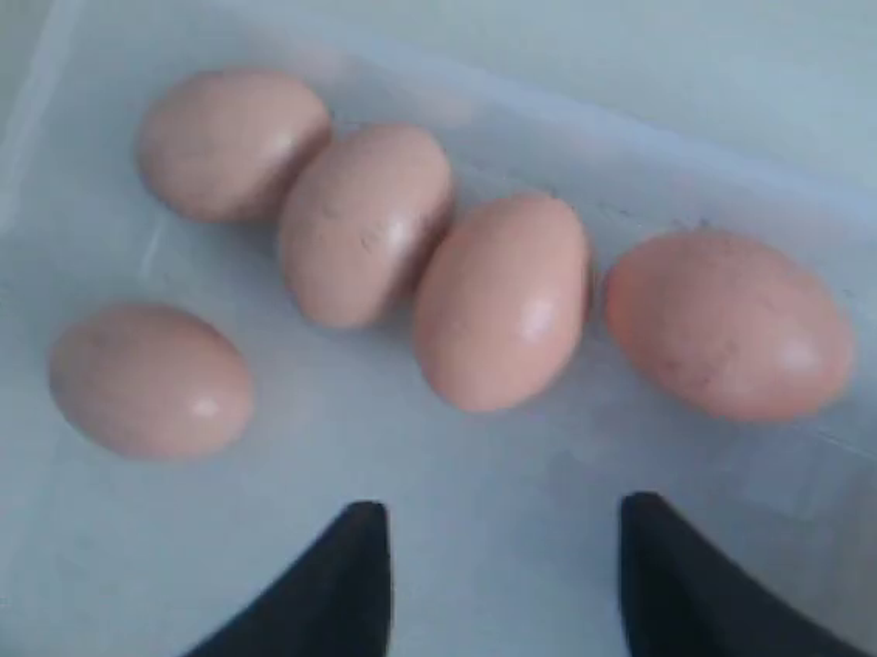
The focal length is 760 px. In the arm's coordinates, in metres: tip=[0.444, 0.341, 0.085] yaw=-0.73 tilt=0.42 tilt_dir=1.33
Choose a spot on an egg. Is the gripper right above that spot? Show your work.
Egg: pixel (146, 378)
Going straight down, the gripper lands at: (564, 465)
Error right in the image ≈ -0.108 m
Error up in the image ≈ 0.024 m
Image right, in the arm's axes = (cos(yaw), sin(yaw)) = (cos(-0.73), sin(-0.73)) = (0.745, -0.667)
Image up, in the arm's axes = (-sin(yaw), cos(yaw)) = (0.667, 0.745)
Move = error right × image right + error up × image up = -0.108 × (0.745, -0.667) + 0.024 × (0.667, 0.745) = (-0.064, 0.090) m
Goal = tip + move = (0.444, 0.341) + (-0.064, 0.090) = (0.380, 0.431) m
Distance to move = √((-0.064)² + 0.090²) = 0.110 m
Lined up (within 0.02 m)? 0.110 ≥ 0.02, so no
